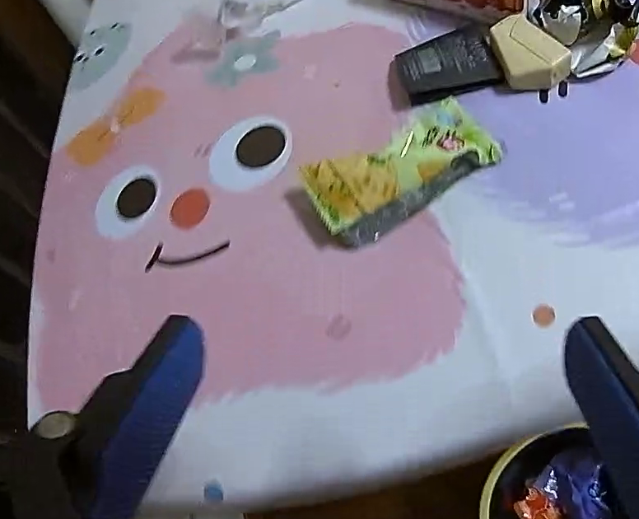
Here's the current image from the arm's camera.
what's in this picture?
A gripper's view of a cartoon-print tablecloth with a snack packet and other small items on it, and a bin below the table edge.
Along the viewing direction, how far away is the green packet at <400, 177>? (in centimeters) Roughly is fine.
roughly 30 cm
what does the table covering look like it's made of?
It looks like a smooth printed sheet, either fabric or plastic.
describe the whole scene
A table with a cartoon-print cover has a green and yellow snack packet lying on it, with a dark flat item, a small tan object and some shiny wrappers near the top right. Two blue and black gripper fingers come in from the lower left and right. A dark bin with a yellowish rim sits below the table edge, with colourful wrappers inside.
